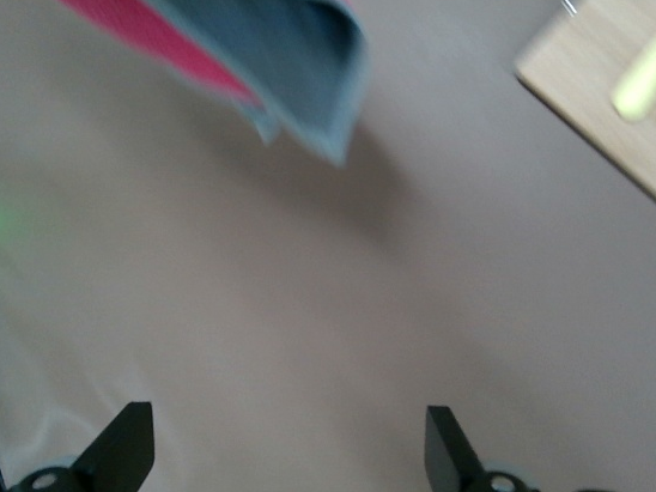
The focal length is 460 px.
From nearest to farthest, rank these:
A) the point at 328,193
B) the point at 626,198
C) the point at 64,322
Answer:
the point at 626,198 < the point at 328,193 < the point at 64,322

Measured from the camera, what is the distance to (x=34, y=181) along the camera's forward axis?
0.614 m

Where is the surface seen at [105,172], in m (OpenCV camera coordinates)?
(-0.278, -0.091, 0.575)

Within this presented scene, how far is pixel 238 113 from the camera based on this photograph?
513mm

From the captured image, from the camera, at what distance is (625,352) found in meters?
0.414

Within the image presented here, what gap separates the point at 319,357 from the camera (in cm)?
50.5

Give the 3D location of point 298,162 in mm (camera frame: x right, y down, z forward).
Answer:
(-31, -89, 495)

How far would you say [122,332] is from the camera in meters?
0.585

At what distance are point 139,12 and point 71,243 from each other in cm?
42.7

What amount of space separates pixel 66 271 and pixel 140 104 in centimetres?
24.3

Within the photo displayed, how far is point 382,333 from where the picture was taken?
481 millimetres

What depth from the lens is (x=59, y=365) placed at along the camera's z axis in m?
0.623

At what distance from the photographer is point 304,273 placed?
0.503 m

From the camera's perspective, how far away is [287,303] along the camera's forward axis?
51.2cm

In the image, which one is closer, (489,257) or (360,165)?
(489,257)

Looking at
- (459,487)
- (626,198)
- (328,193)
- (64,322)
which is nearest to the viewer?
(459,487)

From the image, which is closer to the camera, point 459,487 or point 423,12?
point 459,487

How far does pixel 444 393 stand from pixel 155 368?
1.150 ft

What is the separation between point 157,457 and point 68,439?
0.480ft

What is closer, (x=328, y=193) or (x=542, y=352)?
(x=542, y=352)

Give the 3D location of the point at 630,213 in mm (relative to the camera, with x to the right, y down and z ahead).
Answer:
(265, -28, 405)

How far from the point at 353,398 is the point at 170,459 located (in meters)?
0.262

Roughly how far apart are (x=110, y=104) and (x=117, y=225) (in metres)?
0.149
